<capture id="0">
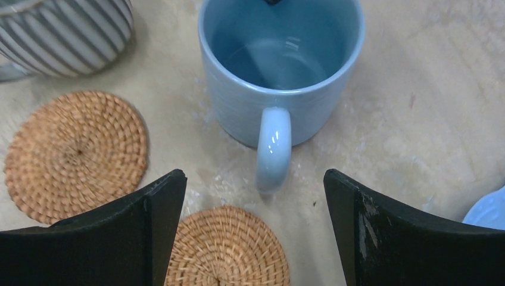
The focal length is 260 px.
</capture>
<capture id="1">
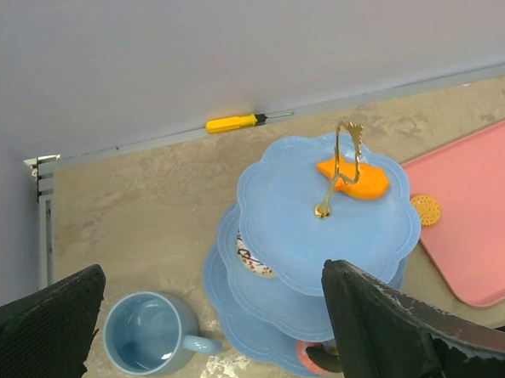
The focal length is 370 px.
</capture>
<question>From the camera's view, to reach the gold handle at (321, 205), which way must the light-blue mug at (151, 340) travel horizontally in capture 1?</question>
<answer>right</answer>
